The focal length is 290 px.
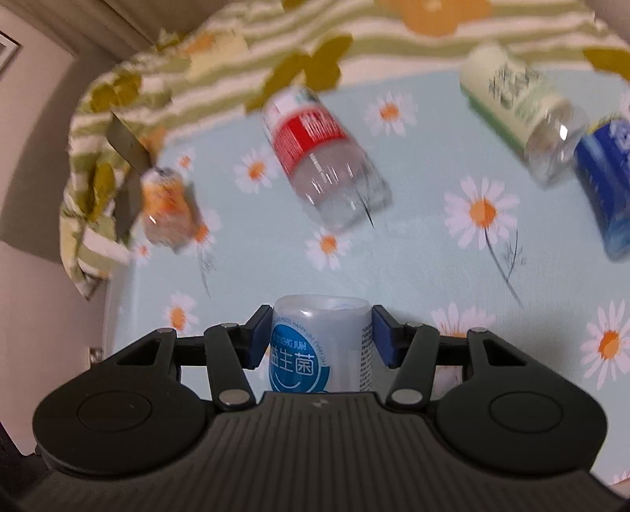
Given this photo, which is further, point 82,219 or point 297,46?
point 82,219

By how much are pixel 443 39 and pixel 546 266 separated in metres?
0.537

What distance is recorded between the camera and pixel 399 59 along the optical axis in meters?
0.458

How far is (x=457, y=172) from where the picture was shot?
0.213 m

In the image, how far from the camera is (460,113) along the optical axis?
22.4 cm

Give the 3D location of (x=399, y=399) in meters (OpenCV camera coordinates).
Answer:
(0.017, 0.034, 0.056)

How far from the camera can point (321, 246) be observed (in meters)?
0.246

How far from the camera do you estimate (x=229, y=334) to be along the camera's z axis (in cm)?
9.7

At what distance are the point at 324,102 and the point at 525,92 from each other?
206mm

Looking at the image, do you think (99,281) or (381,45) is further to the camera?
(99,281)

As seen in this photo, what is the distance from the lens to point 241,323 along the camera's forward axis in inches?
10.24

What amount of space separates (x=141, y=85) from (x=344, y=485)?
1.149 m

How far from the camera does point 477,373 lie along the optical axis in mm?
60

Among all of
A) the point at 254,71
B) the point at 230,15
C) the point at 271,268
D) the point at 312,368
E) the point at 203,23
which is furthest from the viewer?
the point at 203,23

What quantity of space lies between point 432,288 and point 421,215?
0.186ft

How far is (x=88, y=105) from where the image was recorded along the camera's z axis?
2.549ft

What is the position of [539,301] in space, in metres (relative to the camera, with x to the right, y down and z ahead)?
(0.156, 0.042, 0.162)

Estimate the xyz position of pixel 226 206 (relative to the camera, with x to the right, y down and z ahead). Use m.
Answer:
(-0.101, -0.038, 0.308)

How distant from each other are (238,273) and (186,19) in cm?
152.3

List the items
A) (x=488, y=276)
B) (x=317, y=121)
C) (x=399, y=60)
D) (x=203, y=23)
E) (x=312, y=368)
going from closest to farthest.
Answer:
(x=312, y=368)
(x=488, y=276)
(x=317, y=121)
(x=399, y=60)
(x=203, y=23)

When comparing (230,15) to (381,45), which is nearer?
(381,45)

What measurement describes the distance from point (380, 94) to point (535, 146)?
162 millimetres

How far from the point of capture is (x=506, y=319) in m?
0.170
